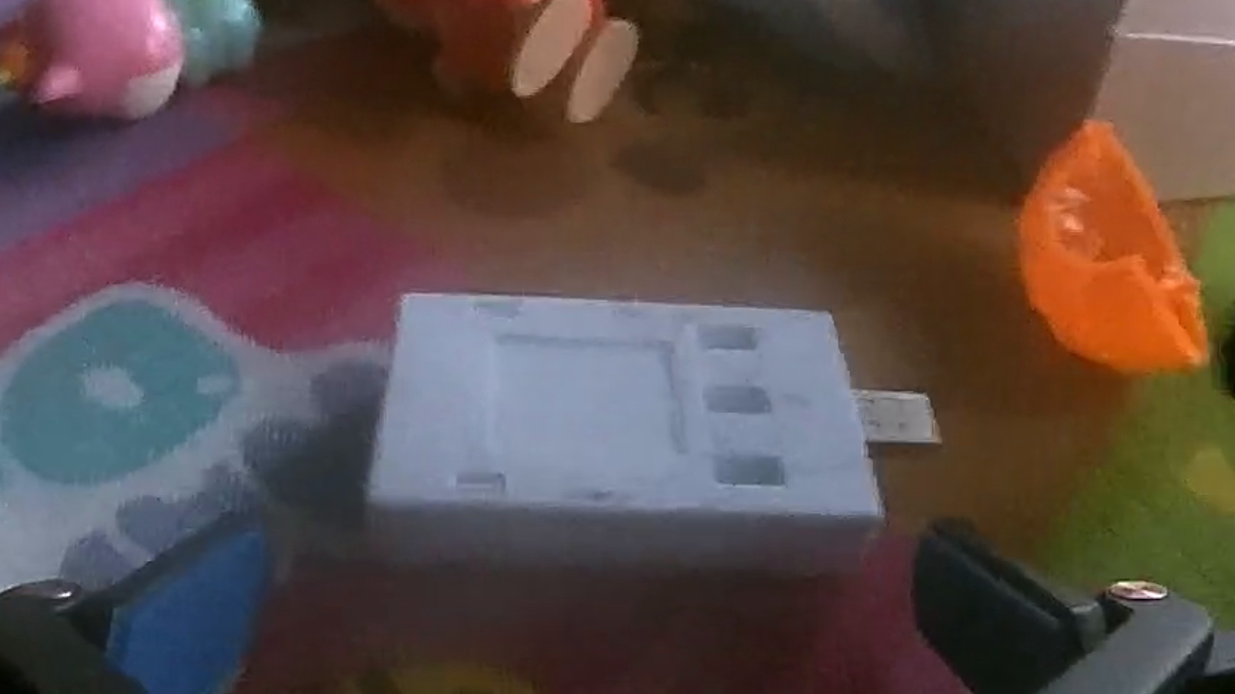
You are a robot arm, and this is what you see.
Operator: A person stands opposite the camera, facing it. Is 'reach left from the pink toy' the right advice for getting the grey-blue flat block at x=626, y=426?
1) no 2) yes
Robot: 2)
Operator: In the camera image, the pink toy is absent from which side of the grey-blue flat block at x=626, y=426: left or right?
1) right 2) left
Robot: 1)
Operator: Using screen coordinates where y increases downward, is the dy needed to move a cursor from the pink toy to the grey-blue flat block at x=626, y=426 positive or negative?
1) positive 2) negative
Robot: 1)
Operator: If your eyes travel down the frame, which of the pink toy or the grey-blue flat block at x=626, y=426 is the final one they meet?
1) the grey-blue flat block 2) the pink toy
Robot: 1)
